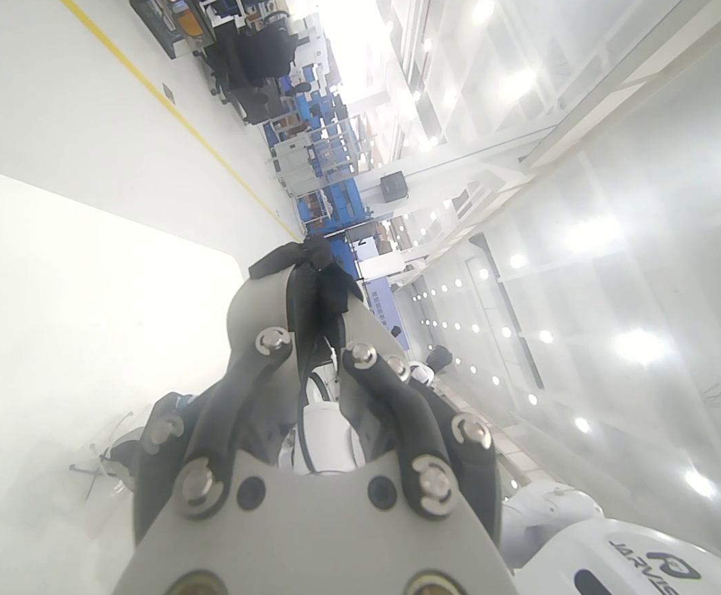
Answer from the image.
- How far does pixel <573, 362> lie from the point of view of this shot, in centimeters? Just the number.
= 551.0
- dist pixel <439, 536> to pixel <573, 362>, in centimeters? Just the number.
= 648.4
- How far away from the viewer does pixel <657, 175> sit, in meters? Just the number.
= 3.849
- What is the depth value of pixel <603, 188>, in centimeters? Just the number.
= 438.1
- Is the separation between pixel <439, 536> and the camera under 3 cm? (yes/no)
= no
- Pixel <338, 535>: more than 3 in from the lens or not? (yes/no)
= no
